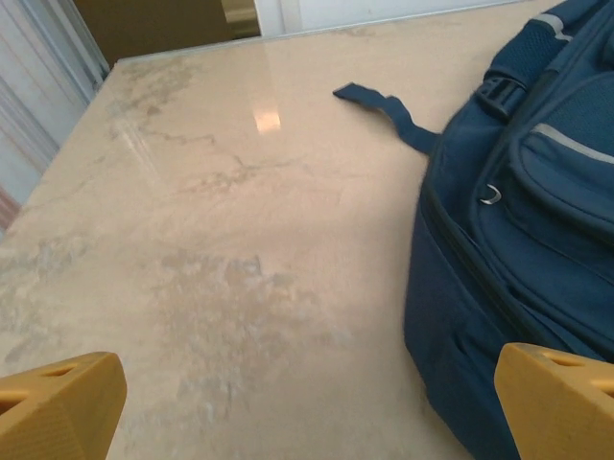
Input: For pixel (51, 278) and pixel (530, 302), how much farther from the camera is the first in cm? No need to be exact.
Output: 11 centimeters
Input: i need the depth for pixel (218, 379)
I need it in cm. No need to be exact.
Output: 20 centimeters
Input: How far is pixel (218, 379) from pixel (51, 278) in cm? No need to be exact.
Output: 16 centimeters
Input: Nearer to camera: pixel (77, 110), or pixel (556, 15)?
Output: Pixel (556, 15)
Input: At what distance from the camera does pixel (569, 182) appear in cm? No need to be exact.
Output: 17 centimeters
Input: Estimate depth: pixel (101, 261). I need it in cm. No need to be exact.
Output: 27 centimeters
